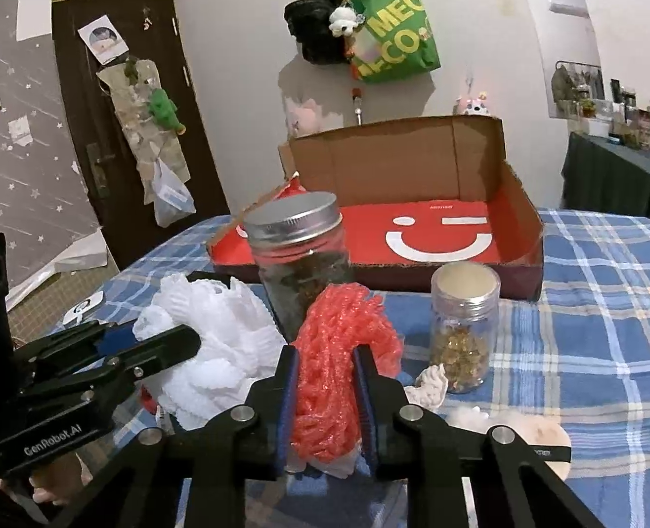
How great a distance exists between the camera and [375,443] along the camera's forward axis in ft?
0.213

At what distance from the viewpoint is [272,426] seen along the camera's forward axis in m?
0.074

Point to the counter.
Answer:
[623, 336]

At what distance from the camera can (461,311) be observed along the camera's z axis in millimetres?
146

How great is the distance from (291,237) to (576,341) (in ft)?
0.730

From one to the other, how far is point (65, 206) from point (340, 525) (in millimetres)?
1332

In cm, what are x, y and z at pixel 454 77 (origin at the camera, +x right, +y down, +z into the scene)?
(51.9, -75.8, 98.2)

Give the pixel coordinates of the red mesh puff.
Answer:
(343, 351)

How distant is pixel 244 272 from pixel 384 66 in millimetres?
988

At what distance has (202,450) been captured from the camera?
60 mm

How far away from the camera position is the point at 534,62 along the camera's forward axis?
78.8 cm

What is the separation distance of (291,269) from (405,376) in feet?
0.370

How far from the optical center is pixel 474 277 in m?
0.155

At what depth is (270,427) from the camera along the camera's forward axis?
0.074 m

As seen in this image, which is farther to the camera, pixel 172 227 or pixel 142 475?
pixel 172 227

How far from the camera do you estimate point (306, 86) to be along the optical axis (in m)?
1.252

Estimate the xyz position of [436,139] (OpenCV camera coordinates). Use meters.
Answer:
(0.171, -0.193, 0.419)

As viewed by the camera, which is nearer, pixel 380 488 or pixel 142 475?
pixel 142 475

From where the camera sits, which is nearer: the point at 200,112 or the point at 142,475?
the point at 142,475
